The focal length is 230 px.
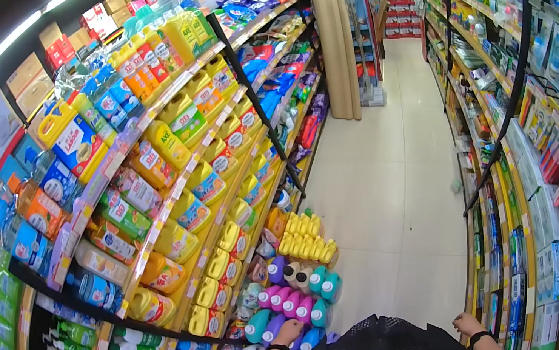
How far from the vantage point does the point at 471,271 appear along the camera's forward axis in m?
0.865

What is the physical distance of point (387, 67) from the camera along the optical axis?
94.66 inches

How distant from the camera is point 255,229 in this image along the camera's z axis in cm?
127.2

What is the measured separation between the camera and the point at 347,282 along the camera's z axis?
1.292 meters

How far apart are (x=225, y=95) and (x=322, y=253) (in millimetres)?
1023

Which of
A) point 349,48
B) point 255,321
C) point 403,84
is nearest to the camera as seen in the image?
point 255,321

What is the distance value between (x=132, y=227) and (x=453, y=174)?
190.6 cm

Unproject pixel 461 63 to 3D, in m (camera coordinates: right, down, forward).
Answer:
(1.186, -0.754, 1.053)

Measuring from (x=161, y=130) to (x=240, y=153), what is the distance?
47.1 cm

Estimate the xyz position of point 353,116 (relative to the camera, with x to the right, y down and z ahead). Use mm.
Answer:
(713, -572, 2150)

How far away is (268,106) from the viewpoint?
1352mm

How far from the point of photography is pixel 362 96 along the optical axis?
214.0cm

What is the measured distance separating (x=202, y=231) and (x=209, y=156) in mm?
335

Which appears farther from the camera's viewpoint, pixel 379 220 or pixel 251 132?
pixel 379 220

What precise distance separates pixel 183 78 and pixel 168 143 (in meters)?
0.251

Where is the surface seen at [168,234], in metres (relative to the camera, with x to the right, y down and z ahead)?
(-0.430, 0.224, 0.804)

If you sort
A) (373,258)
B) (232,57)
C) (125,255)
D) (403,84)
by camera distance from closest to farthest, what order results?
1. (125,255)
2. (232,57)
3. (373,258)
4. (403,84)

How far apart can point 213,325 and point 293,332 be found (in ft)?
1.785

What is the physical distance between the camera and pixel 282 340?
0.525 meters

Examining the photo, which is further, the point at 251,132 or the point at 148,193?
the point at 251,132

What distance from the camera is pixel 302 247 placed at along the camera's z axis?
4.572ft

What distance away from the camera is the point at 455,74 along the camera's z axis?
1277mm

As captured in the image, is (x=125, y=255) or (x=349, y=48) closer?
(x=125, y=255)
